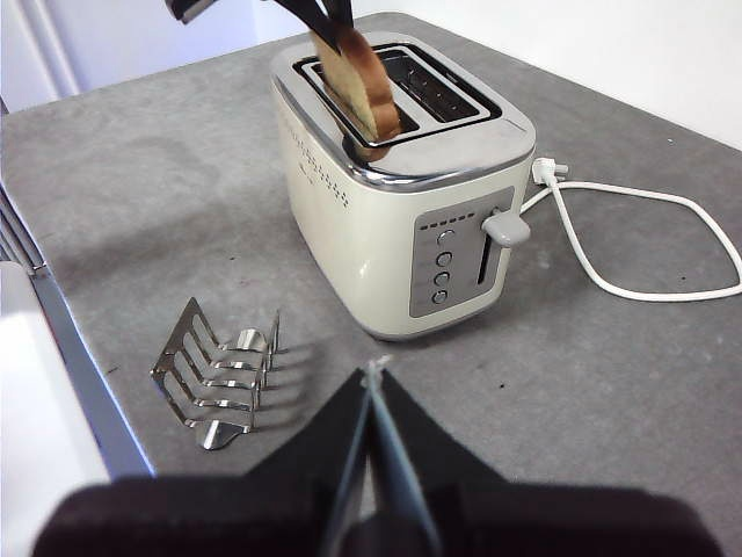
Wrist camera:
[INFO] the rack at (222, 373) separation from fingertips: 34.4 centimeters
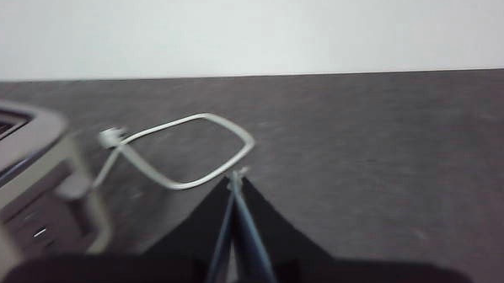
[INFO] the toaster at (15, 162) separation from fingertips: 27.6 centimeters
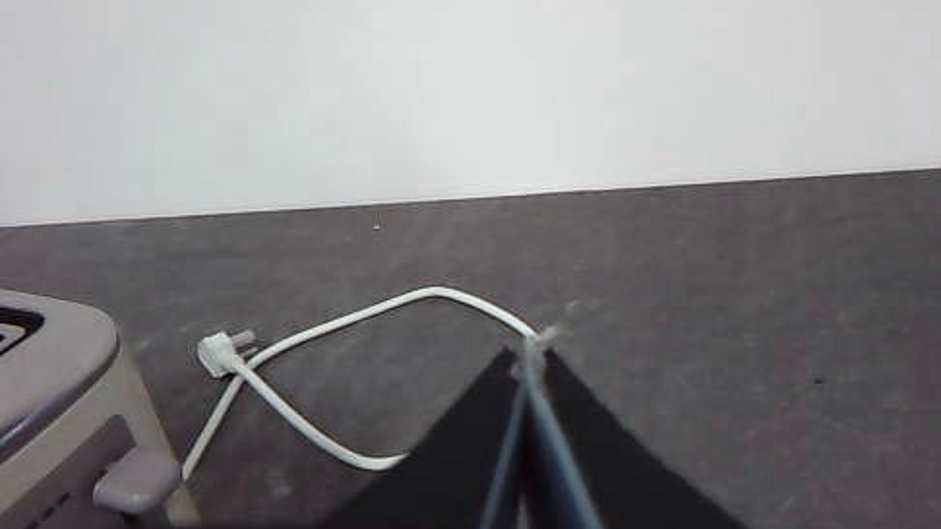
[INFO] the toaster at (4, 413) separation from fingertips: 29.3 centimeters
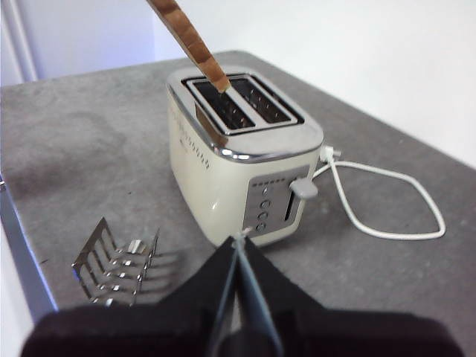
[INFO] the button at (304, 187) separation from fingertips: 27.1 centimeters
